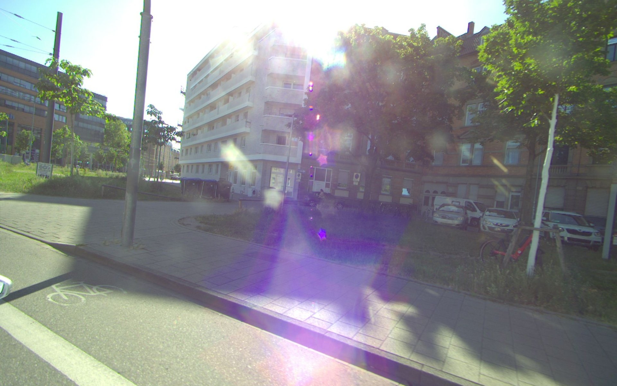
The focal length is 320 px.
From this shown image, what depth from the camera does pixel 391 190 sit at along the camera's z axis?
33.9 m

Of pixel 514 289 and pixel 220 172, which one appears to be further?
pixel 220 172

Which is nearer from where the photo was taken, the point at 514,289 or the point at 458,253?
the point at 514,289

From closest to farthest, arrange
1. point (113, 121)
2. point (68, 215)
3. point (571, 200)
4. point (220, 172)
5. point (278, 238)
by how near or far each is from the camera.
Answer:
point (278, 238)
point (68, 215)
point (113, 121)
point (571, 200)
point (220, 172)

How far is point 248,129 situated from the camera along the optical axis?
1390 inches

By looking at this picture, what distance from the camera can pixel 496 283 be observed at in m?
5.48

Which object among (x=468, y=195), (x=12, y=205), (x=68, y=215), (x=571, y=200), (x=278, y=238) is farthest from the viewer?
(x=468, y=195)

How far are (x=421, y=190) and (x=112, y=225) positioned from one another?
31.2 meters

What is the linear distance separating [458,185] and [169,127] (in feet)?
86.0

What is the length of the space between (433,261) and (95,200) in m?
14.0

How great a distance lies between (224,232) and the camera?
8610mm

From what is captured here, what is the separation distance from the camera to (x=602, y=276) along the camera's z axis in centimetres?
794

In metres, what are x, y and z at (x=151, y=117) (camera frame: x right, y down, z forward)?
(-11.57, -5.87, 23.14)

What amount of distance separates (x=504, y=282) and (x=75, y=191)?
1685cm

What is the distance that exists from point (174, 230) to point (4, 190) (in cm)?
1073

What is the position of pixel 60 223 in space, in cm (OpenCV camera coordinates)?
(-628, 53, 799)

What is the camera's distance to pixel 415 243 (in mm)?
10286

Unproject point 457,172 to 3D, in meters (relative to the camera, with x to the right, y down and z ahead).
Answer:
(14.42, -2.69, 31.01)

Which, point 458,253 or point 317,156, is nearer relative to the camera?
point 458,253

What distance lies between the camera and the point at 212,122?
4680cm

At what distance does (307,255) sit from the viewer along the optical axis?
6924 millimetres

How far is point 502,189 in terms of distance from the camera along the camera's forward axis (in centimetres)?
2772

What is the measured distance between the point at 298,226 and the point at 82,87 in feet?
39.9
